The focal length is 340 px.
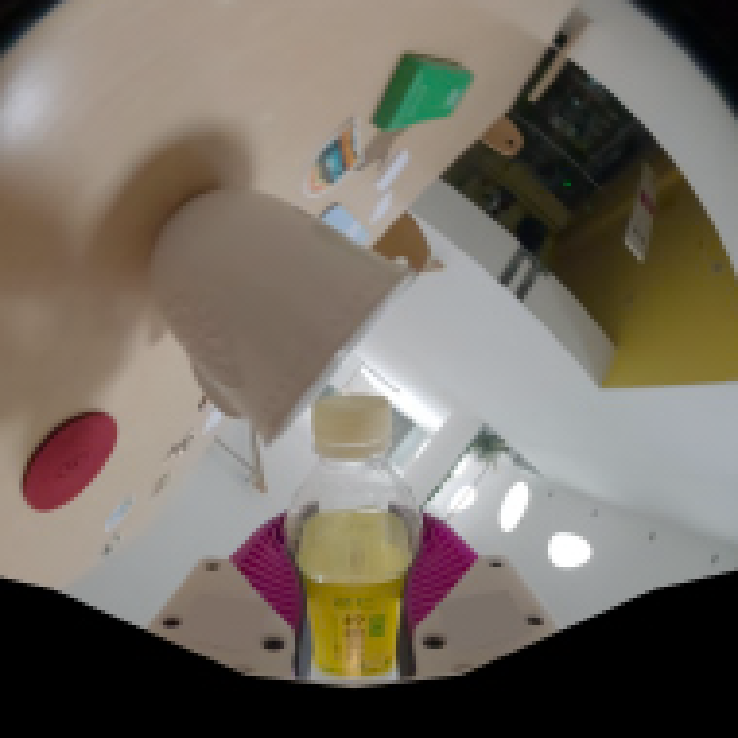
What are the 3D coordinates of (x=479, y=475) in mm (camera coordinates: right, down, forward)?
(1940, 1835, 5496)

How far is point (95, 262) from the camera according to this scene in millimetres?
107

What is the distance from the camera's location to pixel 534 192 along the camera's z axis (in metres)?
5.191

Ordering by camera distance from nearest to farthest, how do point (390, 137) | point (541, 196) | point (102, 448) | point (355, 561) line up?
point (355, 561)
point (102, 448)
point (390, 137)
point (541, 196)

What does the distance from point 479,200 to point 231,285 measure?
615.9 cm

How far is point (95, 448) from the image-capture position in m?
0.175

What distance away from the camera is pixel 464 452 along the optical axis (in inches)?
215.71

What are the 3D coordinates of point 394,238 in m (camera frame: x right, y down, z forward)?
(0.078, -0.387, 0.961)

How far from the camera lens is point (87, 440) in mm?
165

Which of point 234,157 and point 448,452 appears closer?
point 234,157

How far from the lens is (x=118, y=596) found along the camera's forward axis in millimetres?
973

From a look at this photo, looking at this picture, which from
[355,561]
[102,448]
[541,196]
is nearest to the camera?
[355,561]

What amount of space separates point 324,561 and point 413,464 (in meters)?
5.637

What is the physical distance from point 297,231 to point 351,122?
0.543 ft

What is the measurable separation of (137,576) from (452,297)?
3.746m

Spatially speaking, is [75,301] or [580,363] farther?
[580,363]

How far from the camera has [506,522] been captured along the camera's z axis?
5553 millimetres

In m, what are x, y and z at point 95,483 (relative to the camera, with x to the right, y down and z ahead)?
(-0.242, 0.100, 0.213)

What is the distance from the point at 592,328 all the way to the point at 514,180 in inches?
146.39

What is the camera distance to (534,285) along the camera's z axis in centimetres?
306.4

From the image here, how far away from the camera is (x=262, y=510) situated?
9.492 feet

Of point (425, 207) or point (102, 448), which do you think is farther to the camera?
point (425, 207)

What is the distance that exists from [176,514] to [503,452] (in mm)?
5129
